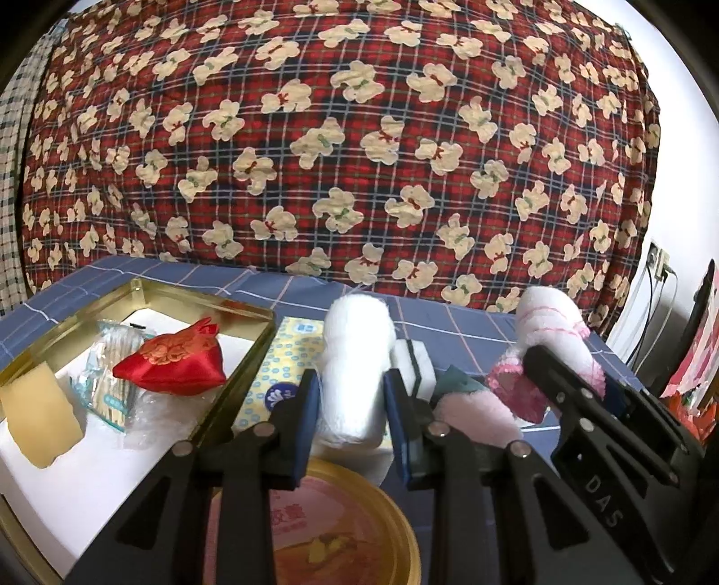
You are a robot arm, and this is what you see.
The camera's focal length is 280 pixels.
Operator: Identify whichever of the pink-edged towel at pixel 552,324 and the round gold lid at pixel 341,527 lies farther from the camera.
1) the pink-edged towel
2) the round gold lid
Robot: 1) the pink-edged towel
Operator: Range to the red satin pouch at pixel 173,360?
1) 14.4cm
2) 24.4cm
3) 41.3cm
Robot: 1) 14.4cm
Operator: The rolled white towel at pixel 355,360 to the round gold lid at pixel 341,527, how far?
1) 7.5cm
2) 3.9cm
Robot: 1) 7.5cm
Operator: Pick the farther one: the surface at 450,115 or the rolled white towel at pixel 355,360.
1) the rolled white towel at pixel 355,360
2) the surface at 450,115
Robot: 2) the surface at 450,115
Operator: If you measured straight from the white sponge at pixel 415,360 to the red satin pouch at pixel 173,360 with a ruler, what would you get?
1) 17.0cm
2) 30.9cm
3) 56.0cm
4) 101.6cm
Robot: 1) 17.0cm
